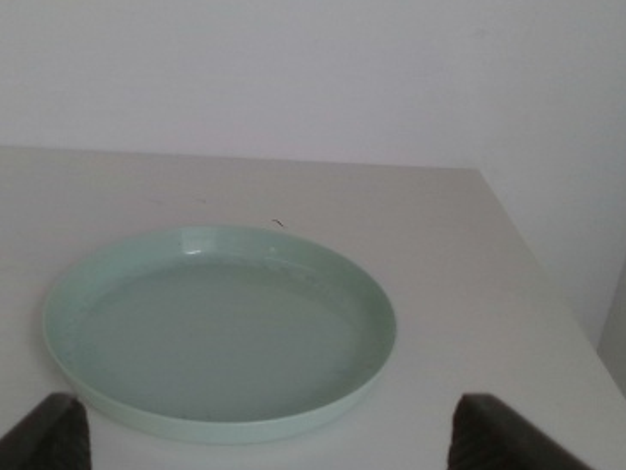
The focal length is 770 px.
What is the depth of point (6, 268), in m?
0.477
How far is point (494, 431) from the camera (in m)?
0.101
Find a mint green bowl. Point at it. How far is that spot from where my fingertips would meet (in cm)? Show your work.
Where the fingertips would meet: pixel (276, 443), depth ≈ 11.9 cm
Mint green bowl: pixel (220, 326), depth ≈ 42.8 cm
Ahead = object depth − fingertip depth = 42.8 − 11.9 = 30.9 cm
Right of the fingertips ≈ -1.4 cm
Down from the fingertips ≈ 1.8 cm
Total distance = √(ahead² + right² + down²) = √(30.9² + (-1.4)² + 1.8²) = 31.0 cm
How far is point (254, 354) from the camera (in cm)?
40.8
